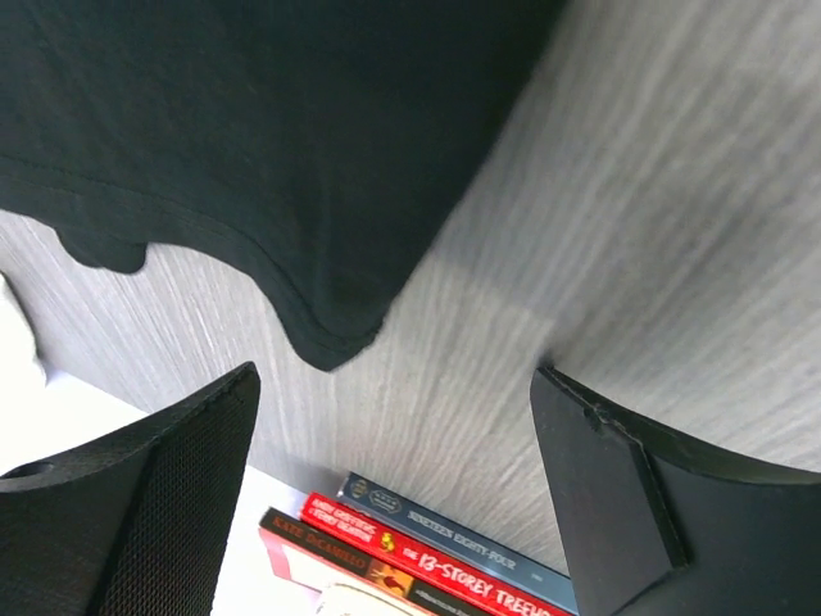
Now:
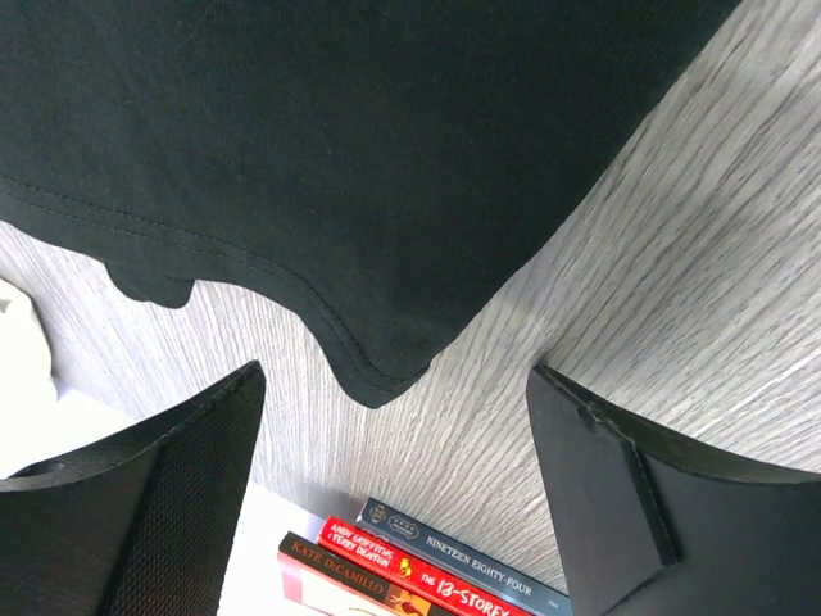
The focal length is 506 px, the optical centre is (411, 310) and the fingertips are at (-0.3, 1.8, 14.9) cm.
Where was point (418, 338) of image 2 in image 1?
[361, 293]
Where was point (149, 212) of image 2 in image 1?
[86, 169]
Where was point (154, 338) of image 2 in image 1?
[125, 312]
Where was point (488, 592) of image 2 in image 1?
[471, 566]
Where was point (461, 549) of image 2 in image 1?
[443, 524]
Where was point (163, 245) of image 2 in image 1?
[106, 205]
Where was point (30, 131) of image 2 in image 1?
out of view
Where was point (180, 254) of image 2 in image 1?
[125, 214]
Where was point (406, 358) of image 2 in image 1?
[351, 315]
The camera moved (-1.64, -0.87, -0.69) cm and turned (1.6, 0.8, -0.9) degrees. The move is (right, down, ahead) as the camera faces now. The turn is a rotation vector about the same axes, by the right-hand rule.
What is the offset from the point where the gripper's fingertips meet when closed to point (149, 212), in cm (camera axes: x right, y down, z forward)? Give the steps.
Match in image 1: (86, 169)
Lens distortion: small
Without the rotation = (86, 169) rotated by (-1.6, -0.8, 0.9) degrees = (81, 178)
Disparity in x = 81 - 149 = -68 px
Pixels from centre = 81 - 411 = -330 px
Depth = (focal length × move right - pixels from centre × move ahead) / disparity = (506 × (-1.64) - (-330) × (-0.69)) / (-68) = (-829.84 - 227.7) / (-68) = -1057.54 / (-68) = 15.6 cm
Right of the camera = (x - centre x) × depth / focal length = (149 - 411) × 15.6 / 506 = -8.1 cm
Down from the camera = (y - centre y) × depth / focal length = (212 - 310) × 15.6 / 506 = -3.0 cm
Offset = (right, down, depth) - fingertips = (-8.1, -3.0, 15.6) - (-0.3, 1.8, 14.9) = (-7.8, -4.8, 0.7) cm
Between the fingers? no
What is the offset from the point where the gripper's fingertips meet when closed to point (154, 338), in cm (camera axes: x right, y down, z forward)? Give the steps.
Match in image 1: (125, 312)
Lens distortion: small
Without the rotation = (125, 312) rotated by (-1.6, -0.8, 0.9) degrees = (115, 322)
Disparity in x = 115 - 154 = -39 px
Pixels from centre = 115 - 411 = -296 px
Depth = (focal length × move right - pixels from centre × move ahead) / disparity = (506 × (-1.64) - (-296) × (-0.69)) / (-39) = (-829.84 - 204.24) / (-39) = -1034.08 / (-39) = 26.5 cm
Right of the camera ≈ -13.7 cm
Down from the camera ≈ 1.4 cm
Offset = (right, down, depth) - fingertips = (-13.7, 1.4, 26.5) - (-0.3, 1.8, 14.9) = (-13.4, -0.4, 11.6) cm
Between the fingers? no
